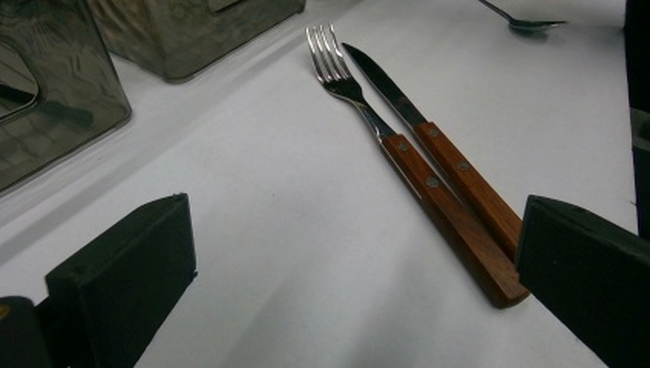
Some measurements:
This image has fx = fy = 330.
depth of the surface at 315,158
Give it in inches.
Somewhere near 6.9in.
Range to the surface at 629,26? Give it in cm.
Roughly 30.0cm from the viewpoint.
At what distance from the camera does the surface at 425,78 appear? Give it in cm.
Roughly 23.6cm from the viewpoint.
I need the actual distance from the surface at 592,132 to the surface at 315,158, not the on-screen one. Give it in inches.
It's about 7.3in.
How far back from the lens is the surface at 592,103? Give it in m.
Somewhere near 0.238m.
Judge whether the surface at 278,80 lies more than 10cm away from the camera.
yes
